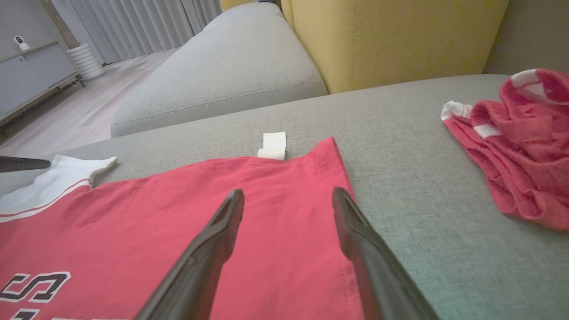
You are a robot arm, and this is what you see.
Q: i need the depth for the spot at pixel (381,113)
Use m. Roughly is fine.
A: 0.26m
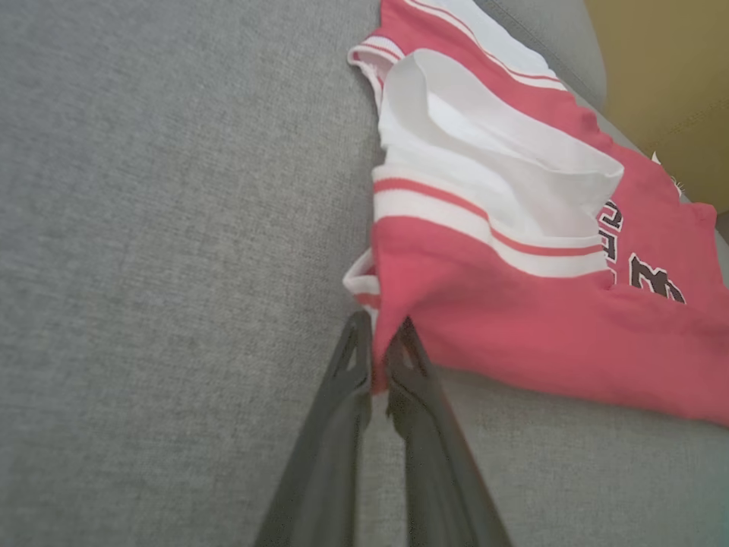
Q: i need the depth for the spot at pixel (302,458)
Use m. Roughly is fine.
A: 0.06m
